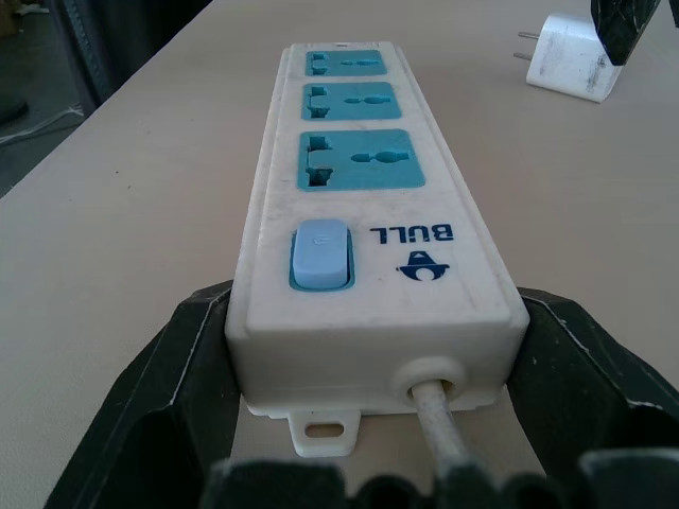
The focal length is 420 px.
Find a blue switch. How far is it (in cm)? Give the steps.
Location: (321, 248)
Opposite edges: (293, 255), (349, 255)
Span in the image = 349 - 293 = 56 px
Physical span: about 1.1 cm
Depth = focal length * physical span / span in the image = 420 * 1.1 / 56 = 8.3 cm
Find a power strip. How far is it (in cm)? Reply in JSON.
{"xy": [373, 286], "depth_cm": 7.9}
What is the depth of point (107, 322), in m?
0.132
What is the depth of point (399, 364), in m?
0.077
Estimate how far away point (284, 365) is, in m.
0.076
